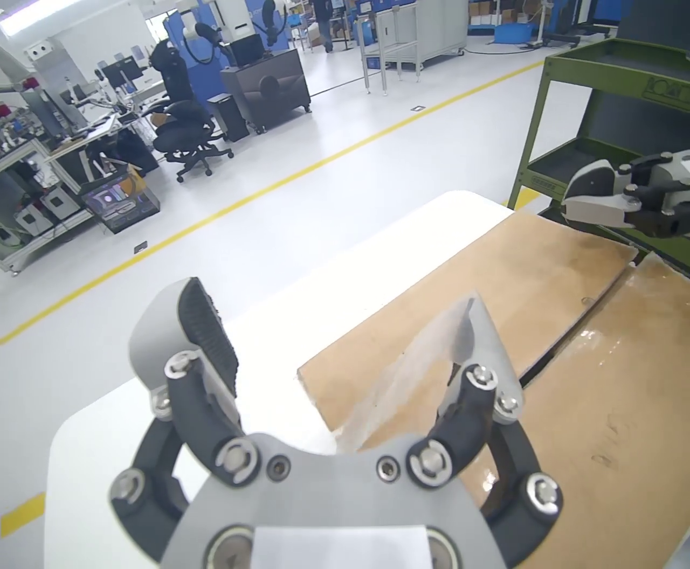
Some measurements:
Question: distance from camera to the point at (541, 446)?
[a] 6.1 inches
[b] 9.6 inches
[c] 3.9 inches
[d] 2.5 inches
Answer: a

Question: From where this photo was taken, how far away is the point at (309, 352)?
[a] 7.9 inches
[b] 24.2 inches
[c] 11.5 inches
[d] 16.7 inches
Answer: d

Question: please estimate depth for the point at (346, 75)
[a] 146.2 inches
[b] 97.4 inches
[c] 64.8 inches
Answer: a

